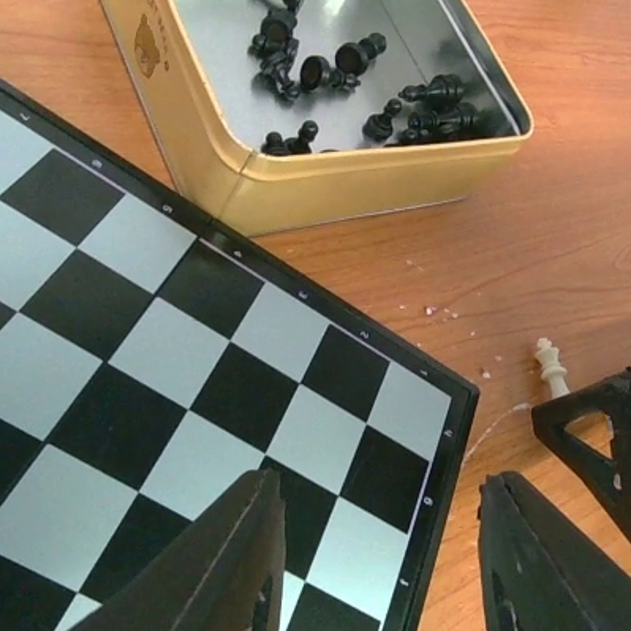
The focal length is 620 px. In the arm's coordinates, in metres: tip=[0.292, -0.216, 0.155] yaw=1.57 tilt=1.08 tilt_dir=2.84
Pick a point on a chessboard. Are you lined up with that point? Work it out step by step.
Chessboard: pixel (92, 355)
Spot straight below the gripper: (183, 593)
Gap right in the image ≈ -0.042 m
Gap up in the image ≈ 0.070 m
Image right, in the arm's axes = (cos(yaw), sin(yaw)) = (cos(1.57), sin(1.57)) = (0.001, 1.000)
Image up, in the arm's axes = (-sin(yaw), cos(yaw)) = (-1.000, 0.001)
Move = gap right * image right + gap up * image up = -0.042 * (0.001, 1.000) + 0.070 * (-1.000, 0.001) = (-0.070, -0.042) m
New position = tip + move = (0.292, -0.216) + (-0.070, -0.042) = (0.222, -0.258) m
Length of the move = sqrt((-0.070)^2 + (-0.042)^2) = 0.082 m
Lined up (within 0.02 m)? 0.082 >= 0.02, so no
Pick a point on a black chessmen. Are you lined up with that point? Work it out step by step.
Black chessmen: pixel (377, 127)
Spot straight below the gripper: (183, 593)
Gap right in the image ≈ 0.067 m
Gap up in the image ≈ 0.235 m
Image right, in the arm's axes = (cos(yaw), sin(yaw)) = (cos(1.57), sin(1.57)) = (0.001, 1.000)
Image up, in the arm's axes = (-sin(yaw), cos(yaw)) = (-1.000, 0.001)
Move = gap right * image right + gap up * image up = 0.067 * (0.001, 1.000) + 0.235 * (-1.000, 0.001) = (-0.235, 0.067) m
New position = tip + move = (0.292, -0.216) + (-0.235, 0.067) = (0.057, -0.149) m
Length of the move = sqrt((-0.235)^2 + 0.067^2) = 0.244 m
Lined up (within 0.02 m)? 0.244 >= 0.02, so no
